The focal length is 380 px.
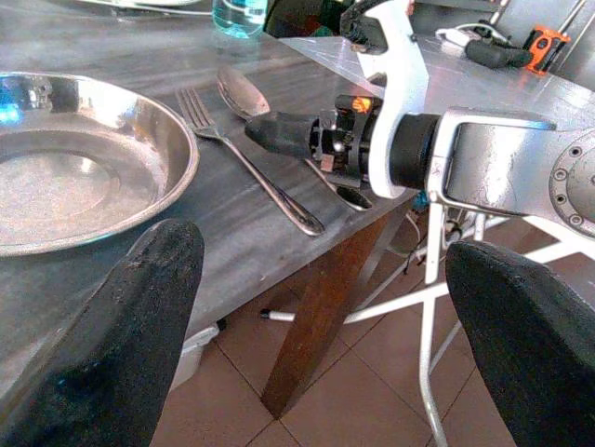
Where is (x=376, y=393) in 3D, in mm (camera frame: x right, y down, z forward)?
(192, 422, 929)

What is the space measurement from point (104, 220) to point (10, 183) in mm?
56

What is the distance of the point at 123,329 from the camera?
60 millimetres

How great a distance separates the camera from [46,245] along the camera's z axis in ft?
0.495

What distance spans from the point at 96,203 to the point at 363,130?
0.531 feet

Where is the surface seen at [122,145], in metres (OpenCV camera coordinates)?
(-0.117, -0.052, 0.248)

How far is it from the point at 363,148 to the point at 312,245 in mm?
67

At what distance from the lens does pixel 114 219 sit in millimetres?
208

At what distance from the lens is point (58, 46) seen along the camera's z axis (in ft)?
1.151

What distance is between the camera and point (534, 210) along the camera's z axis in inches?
7.41

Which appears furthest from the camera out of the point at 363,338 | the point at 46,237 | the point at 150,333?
the point at 363,338

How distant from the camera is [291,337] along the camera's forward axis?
647 millimetres

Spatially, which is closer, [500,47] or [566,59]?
[500,47]

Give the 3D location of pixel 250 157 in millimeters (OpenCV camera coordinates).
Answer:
(-36, -49, 282)

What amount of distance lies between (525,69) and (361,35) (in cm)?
75.6

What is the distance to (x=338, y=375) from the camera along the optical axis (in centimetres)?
94.2

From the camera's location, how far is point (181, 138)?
0.784ft

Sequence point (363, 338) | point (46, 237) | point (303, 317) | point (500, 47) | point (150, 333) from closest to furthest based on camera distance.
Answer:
point (150, 333) < point (46, 237) < point (303, 317) < point (500, 47) < point (363, 338)

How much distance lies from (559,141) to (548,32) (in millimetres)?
904

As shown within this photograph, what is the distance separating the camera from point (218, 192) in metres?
0.246

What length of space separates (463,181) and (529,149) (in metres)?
0.034

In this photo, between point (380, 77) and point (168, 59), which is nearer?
point (380, 77)

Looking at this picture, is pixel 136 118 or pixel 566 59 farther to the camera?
pixel 566 59
